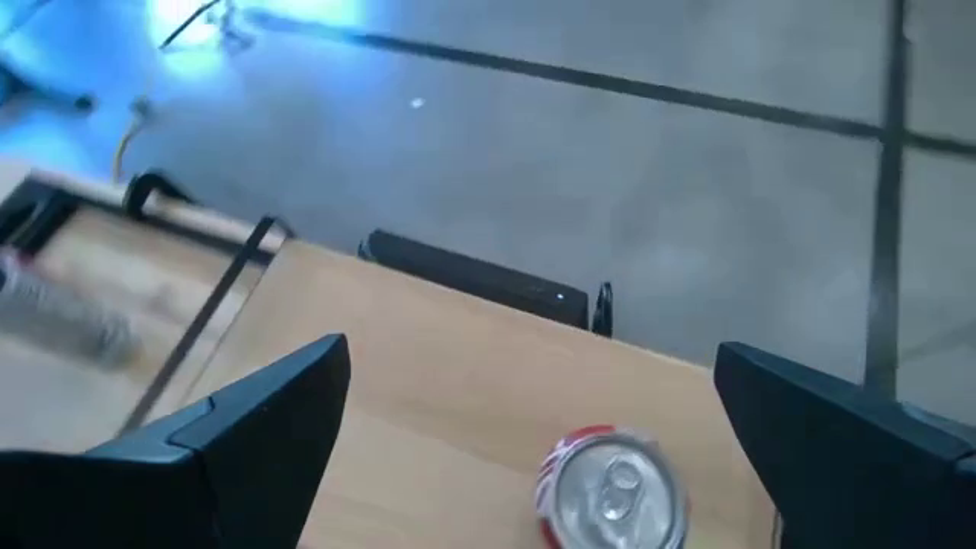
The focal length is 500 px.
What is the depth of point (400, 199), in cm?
162.9
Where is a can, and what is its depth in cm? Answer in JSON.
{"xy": [612, 500], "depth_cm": 19.8}
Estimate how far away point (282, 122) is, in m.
1.844
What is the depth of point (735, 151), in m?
1.603
